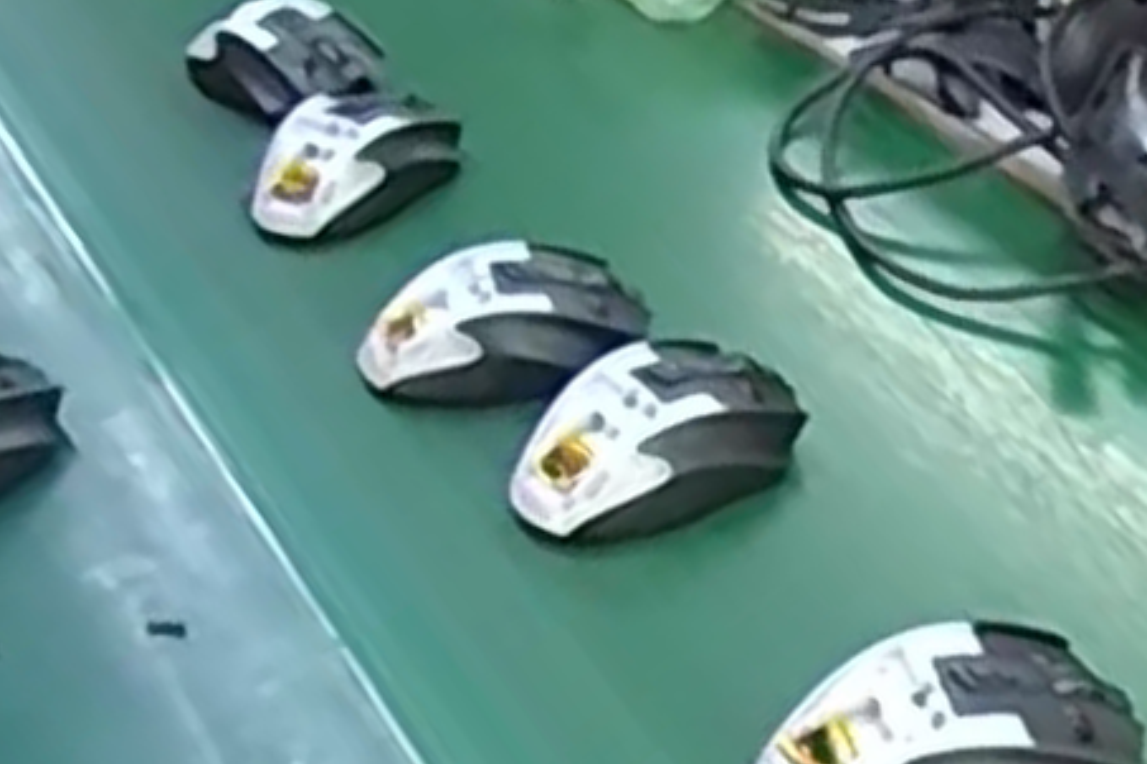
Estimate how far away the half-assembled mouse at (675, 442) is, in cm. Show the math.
Edges: (508, 504), (783, 377)
Actual span ≈ 11.4 cm
Apparent span = √((783 - 508)² + (504 - 377)²) = 303 px
Focal length ≈ 1900 px
Depth = focal length × actual span / apparent span = 1900 × 11.4 / 303 = 71.5 cm
